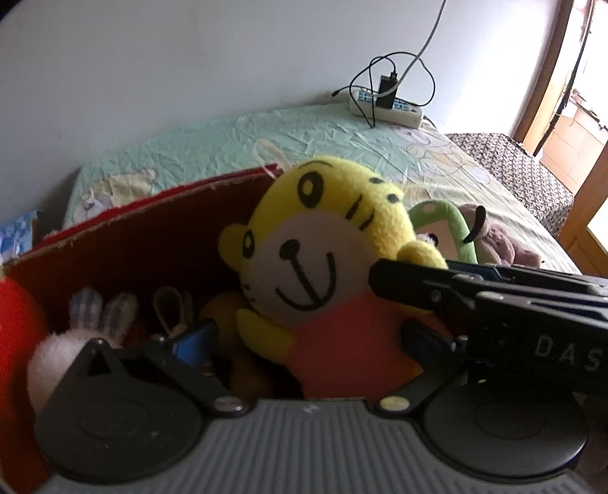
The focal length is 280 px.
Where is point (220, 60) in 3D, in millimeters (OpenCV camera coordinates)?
(-171, -354, 412)

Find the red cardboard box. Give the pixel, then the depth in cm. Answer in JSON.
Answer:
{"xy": [152, 243], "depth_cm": 17.9}

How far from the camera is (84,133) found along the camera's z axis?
36.3 centimetres

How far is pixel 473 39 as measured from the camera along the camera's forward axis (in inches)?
22.52

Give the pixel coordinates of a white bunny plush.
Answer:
(57, 346)

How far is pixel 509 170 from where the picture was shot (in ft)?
2.543

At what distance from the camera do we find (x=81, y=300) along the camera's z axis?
0.160 m

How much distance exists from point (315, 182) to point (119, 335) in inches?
6.61

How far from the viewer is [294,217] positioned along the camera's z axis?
5.79 inches

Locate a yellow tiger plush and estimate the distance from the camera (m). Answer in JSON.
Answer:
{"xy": [315, 243], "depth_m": 0.141}

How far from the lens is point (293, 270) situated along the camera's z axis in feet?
0.483

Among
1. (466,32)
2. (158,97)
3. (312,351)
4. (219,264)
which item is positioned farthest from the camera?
(466,32)

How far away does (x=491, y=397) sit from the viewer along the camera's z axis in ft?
0.182

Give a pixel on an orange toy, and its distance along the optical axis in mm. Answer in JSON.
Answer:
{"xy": [224, 315], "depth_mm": 196}

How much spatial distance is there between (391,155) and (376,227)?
15.13 inches

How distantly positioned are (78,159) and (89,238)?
1.405 feet

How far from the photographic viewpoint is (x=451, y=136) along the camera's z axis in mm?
844

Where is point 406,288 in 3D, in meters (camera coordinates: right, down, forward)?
(0.040, 0.016, 0.116)

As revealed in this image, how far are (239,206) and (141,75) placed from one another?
40.8cm

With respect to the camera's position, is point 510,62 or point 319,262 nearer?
point 319,262

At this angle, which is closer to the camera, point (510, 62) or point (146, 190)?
point (146, 190)
